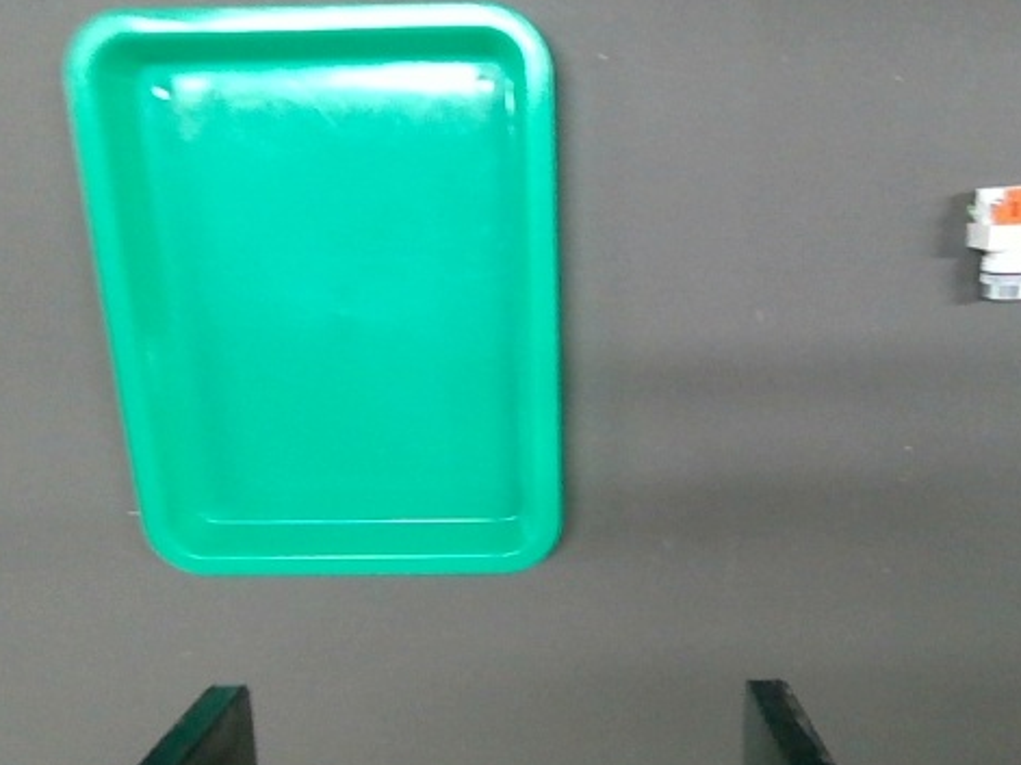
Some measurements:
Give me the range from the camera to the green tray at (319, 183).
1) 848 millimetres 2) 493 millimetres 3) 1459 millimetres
2) 493 millimetres
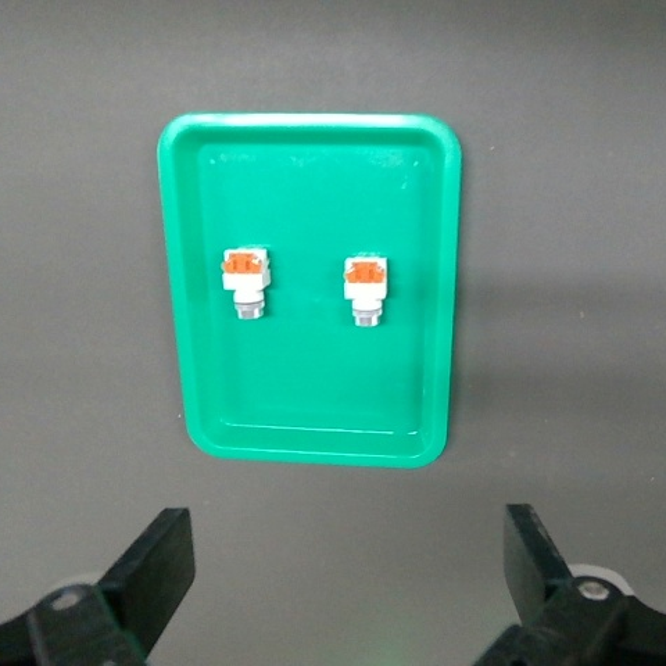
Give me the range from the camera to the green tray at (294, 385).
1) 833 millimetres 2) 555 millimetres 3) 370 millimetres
2) 555 millimetres
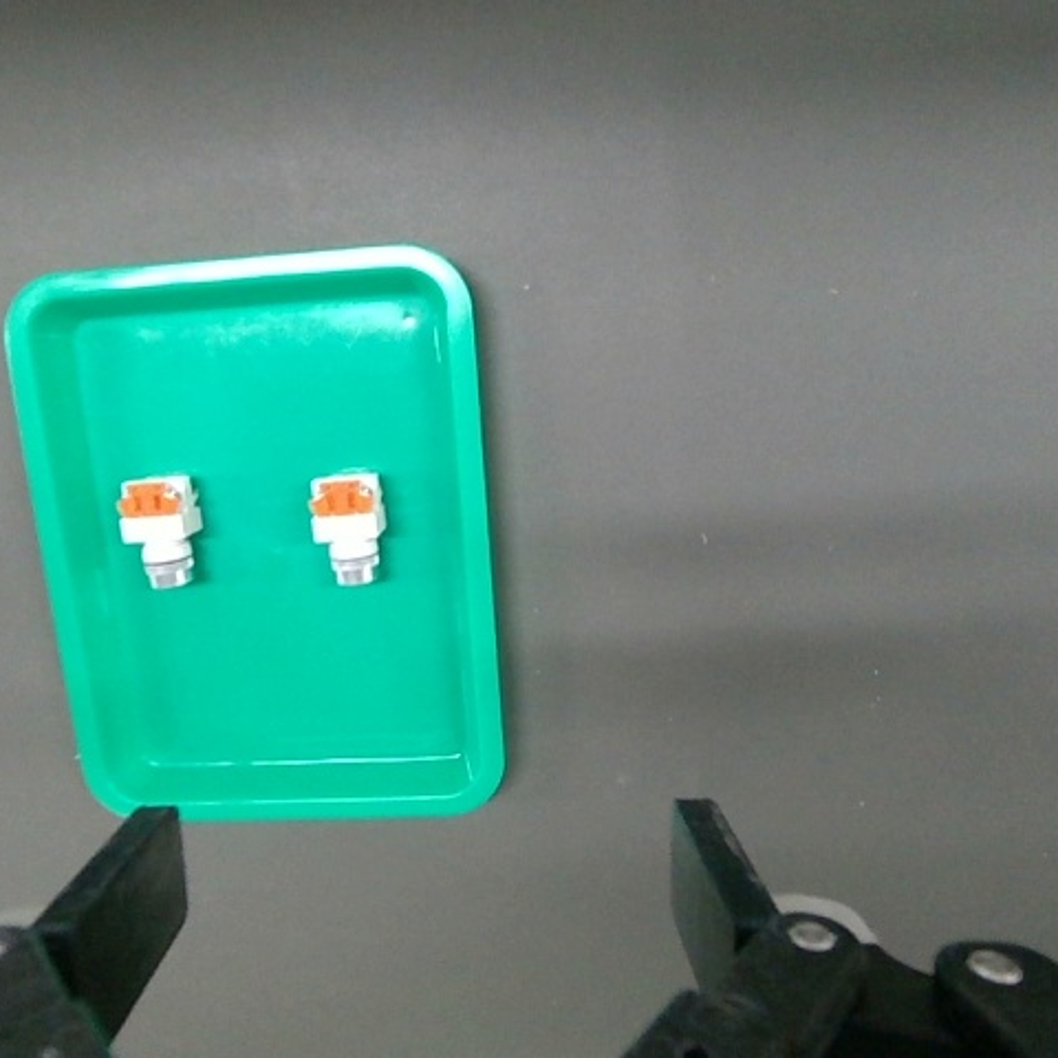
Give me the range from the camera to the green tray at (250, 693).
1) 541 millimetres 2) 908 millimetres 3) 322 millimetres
1) 541 millimetres
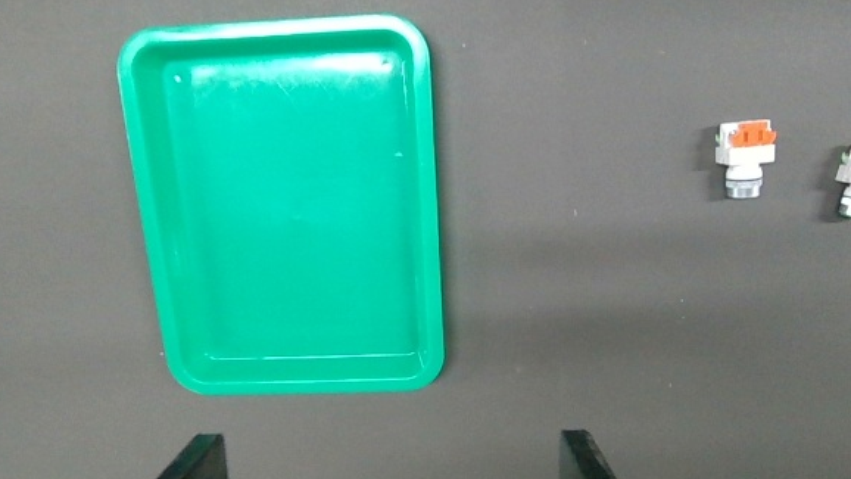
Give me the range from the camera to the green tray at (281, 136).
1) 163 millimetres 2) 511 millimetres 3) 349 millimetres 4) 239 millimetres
2) 511 millimetres
